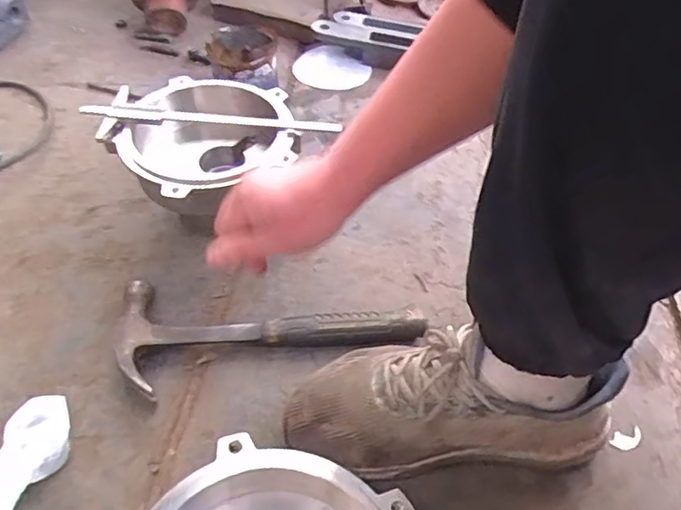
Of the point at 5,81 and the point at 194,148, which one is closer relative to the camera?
the point at 194,148

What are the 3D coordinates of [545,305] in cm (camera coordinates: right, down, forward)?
(12.2, 3.0, 33.8)

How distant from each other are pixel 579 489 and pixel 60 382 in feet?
1.686

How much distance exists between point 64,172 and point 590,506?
29.00 inches

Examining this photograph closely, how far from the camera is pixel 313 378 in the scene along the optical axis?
1.765 ft

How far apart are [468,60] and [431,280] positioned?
0.998 feet

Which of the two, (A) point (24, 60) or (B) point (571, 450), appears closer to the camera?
(B) point (571, 450)

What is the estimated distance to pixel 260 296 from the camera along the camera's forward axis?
640 millimetres

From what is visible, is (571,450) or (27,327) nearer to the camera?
(571,450)

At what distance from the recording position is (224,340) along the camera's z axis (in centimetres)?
58.7

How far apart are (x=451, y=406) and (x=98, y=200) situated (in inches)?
20.27

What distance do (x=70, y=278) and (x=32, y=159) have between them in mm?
240

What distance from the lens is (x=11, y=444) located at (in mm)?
472

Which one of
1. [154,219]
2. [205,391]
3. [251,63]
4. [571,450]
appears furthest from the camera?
[251,63]

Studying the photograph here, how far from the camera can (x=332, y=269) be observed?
0.681m

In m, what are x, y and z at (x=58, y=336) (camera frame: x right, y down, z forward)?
(-0.301, 0.087, 0.600)

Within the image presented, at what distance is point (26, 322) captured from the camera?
606mm

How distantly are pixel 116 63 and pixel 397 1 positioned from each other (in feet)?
1.766

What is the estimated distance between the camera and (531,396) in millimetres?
455

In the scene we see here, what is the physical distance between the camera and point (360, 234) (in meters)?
0.706

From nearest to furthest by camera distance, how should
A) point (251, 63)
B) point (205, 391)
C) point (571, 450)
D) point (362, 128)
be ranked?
point (362, 128), point (571, 450), point (205, 391), point (251, 63)

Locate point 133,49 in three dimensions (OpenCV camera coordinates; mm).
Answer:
(-357, -353, 969)

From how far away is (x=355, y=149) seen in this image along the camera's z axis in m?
0.448
